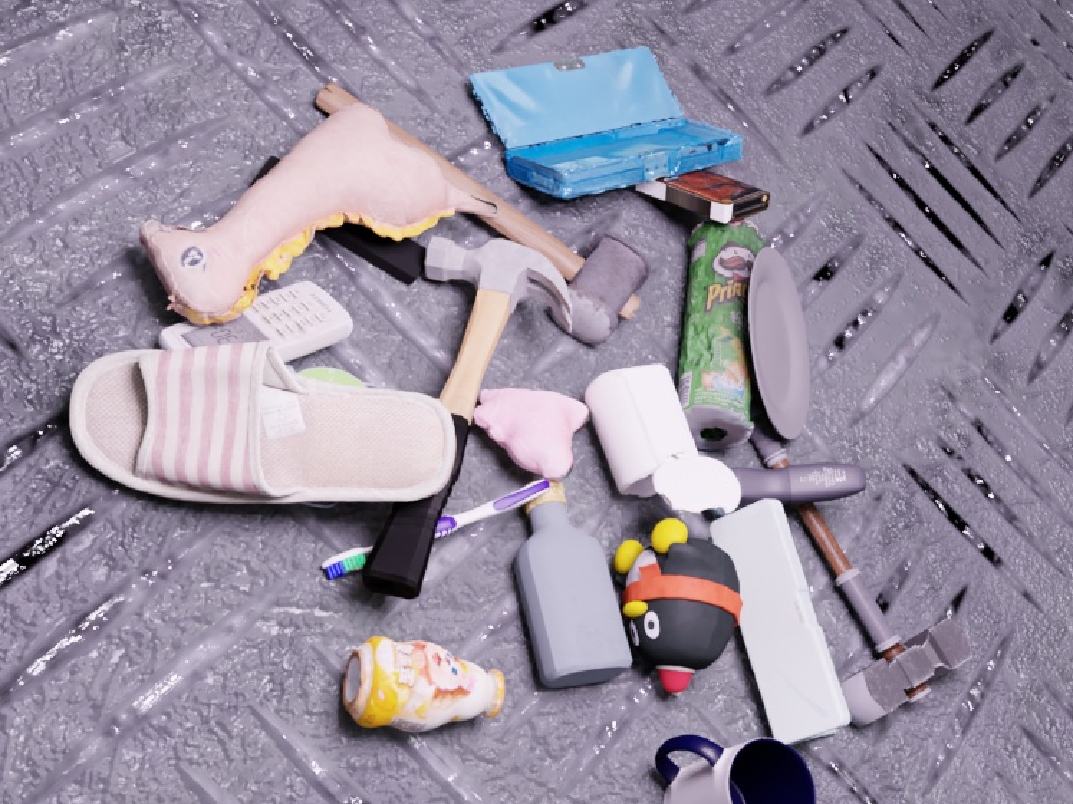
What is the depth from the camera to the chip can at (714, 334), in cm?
121.1
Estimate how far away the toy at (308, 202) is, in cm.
102.9
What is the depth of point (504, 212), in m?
1.131
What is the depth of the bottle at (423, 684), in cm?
93.3
